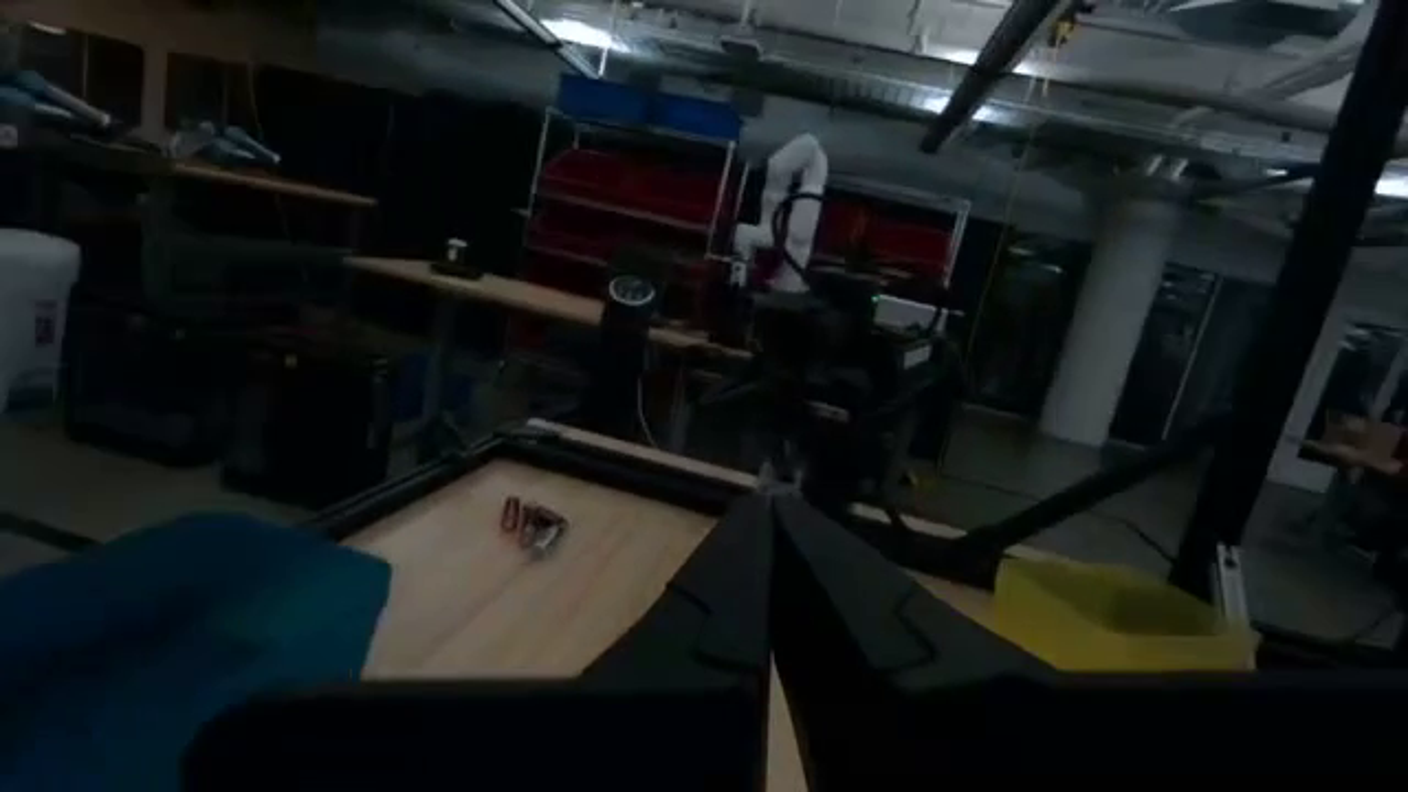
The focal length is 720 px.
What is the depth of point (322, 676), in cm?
37.9
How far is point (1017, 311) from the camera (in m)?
4.76
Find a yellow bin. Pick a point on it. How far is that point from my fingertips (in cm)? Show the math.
Where the fingertips would meet: pixel (775, 527), depth ~ 11.0 cm
Yellow bin: pixel (1083, 634), depth ~ 55.4 cm
Forward = object depth - fingertip depth = 55.4 - 11.0 = 44.4 cm
Right of the fingertips ~ 28.3 cm
Down from the fingertips ~ 16.2 cm
Straight-line distance = sqrt(forward**2 + right**2 + down**2) = sqrt(44.4**2 + 28.3**2 + 16.2**2) = 55.1 cm
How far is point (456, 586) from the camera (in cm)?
50.7
